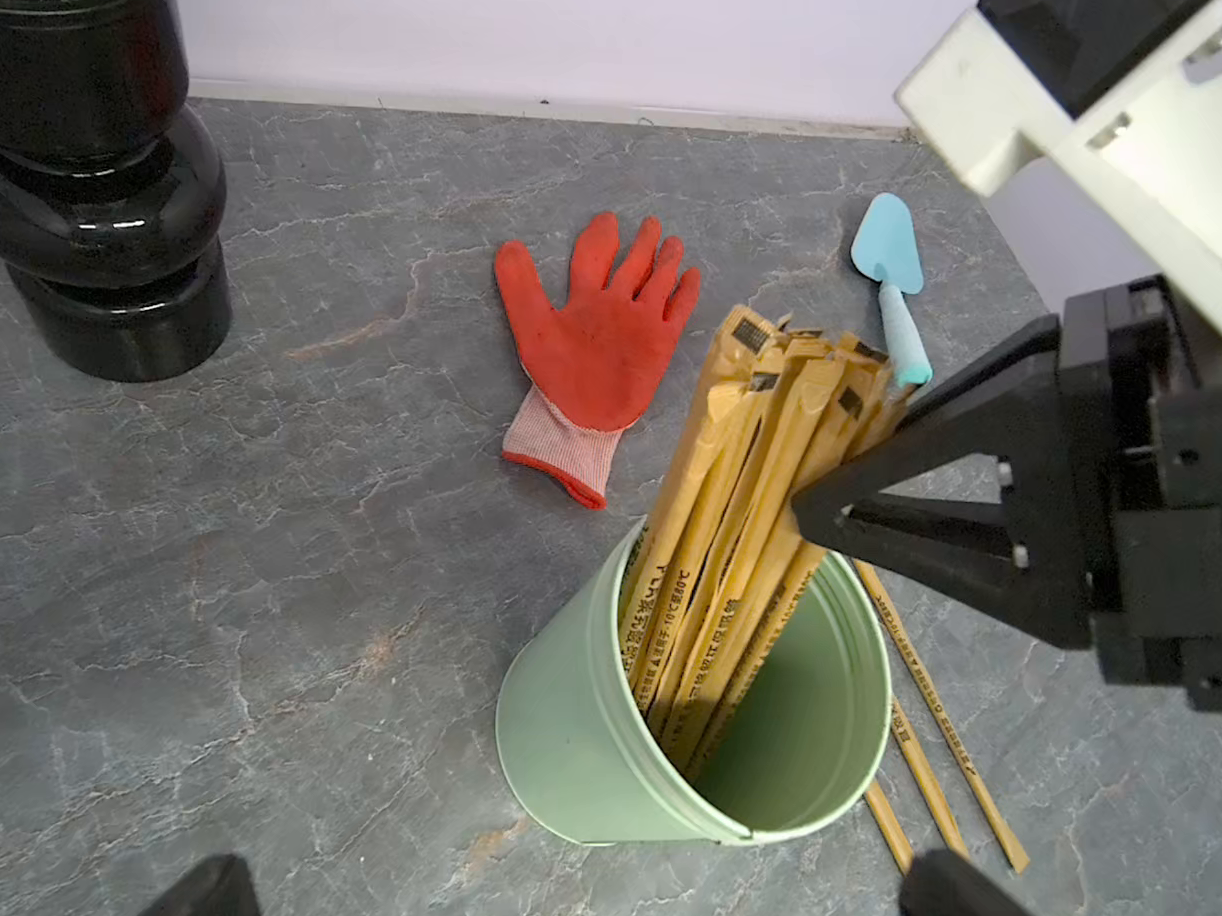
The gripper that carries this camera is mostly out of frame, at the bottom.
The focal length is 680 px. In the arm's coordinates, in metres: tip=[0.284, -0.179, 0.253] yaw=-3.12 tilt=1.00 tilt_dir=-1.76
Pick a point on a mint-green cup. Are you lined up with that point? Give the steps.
Mint-green cup: pixel (594, 779)
Spot straight below the gripper: (391, 900)
Gap right in the picture ≈ 0.053 m
Gap up in the picture ≈ 0.033 m
Picture right, in the arm's axes = (cos(yaw), sin(yaw)) = (cos(-3.12), sin(-3.12)) = (-1.000, -0.022)
Picture up, in the arm's axes = (-sin(yaw), cos(yaw)) = (0.022, -1.000)
Move = gap right * picture right + gap up * picture up = 0.053 * (-1.000, -0.022) + 0.033 * (0.022, -1.000) = (-0.052, -0.034) m
Target = tip + move = (0.284, -0.179) + (-0.052, -0.034) = (0.232, -0.213) m
Distance to move = sqrt((-0.052)^2 + (-0.034)^2) = 0.062 m
Lined up (within 0.02 m)? 0.062 >= 0.02, so no
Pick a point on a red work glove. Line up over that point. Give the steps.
Red work glove: pixel (594, 350)
Spot straight below the gripper: (391, 900)
Gap right in the picture ≈ 0.091 m
Gap up in the picture ≈ 0.294 m
Picture right, in the arm's axes = (cos(yaw), sin(yaw)) = (cos(-3.12), sin(-3.12)) = (-1.000, -0.022)
Picture up, in the arm's axes = (-sin(yaw), cos(yaw)) = (0.022, -1.000)
Move = gap right * picture right + gap up * picture up = 0.091 * (-1.000, -0.022) + 0.294 * (0.022, -1.000) = (-0.085, -0.296) m
Target = tip + move = (0.284, -0.179) + (-0.085, -0.296) = (0.199, -0.475) m
Distance to move = sqrt((-0.085)^2 + (-0.296)^2) = 0.308 m
Lined up before moving (within 0.02 m)? 0.308 >= 0.02, so no
